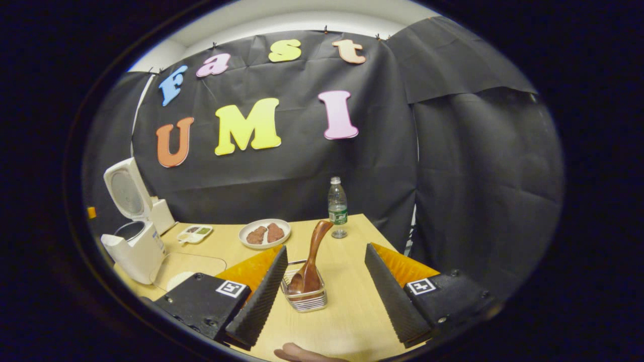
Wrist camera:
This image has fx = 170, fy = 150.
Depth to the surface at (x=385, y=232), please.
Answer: Roughly 36.4 in.
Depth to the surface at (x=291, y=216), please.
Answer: Roughly 31.8 in.
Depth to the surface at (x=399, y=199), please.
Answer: Roughly 33.6 in.
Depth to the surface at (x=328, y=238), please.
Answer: Roughly 20.9 in.
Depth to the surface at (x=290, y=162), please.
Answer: Roughly 30.1 in.
